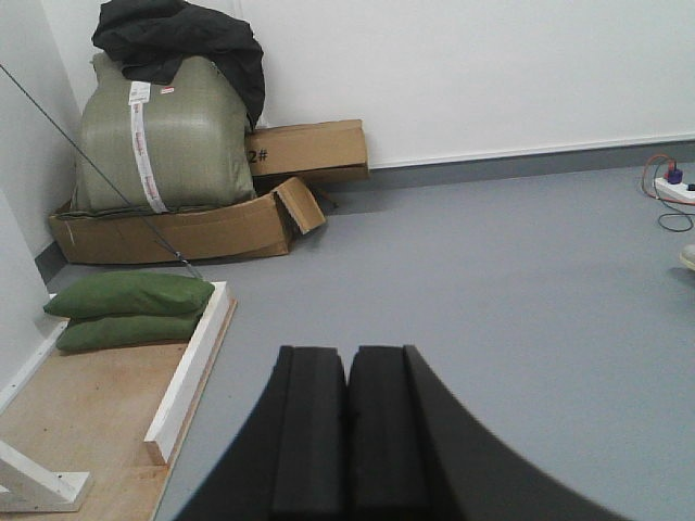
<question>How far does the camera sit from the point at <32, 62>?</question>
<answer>211 centimeters</answer>
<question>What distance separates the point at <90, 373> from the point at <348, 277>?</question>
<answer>84 centimeters</answer>
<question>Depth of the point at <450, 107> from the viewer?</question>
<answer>231 centimeters</answer>
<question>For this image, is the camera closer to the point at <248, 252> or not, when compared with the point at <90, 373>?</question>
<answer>nope</answer>
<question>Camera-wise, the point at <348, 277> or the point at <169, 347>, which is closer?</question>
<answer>the point at <169, 347></answer>
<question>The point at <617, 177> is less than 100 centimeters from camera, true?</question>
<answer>nope</answer>
